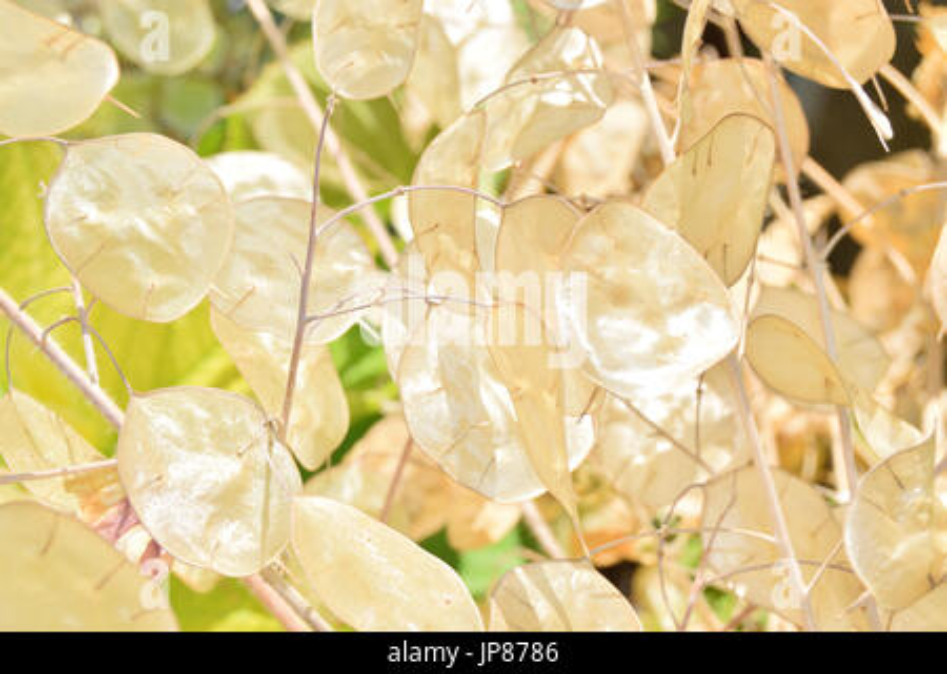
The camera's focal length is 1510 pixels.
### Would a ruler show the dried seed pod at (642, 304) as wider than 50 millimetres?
Nope.

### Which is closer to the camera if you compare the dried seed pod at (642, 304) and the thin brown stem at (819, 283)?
The dried seed pod is closest.

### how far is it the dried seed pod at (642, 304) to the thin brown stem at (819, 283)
They're about 77 millimetres apart.

